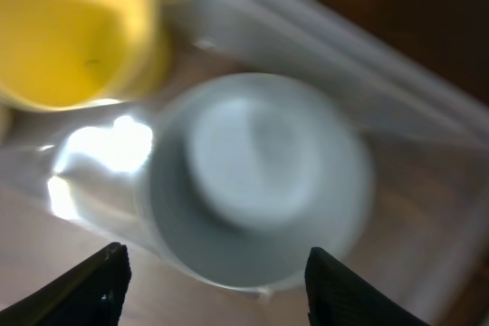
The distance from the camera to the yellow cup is 13 cm.
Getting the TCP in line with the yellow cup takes 8 cm to the left and 6 cm up.
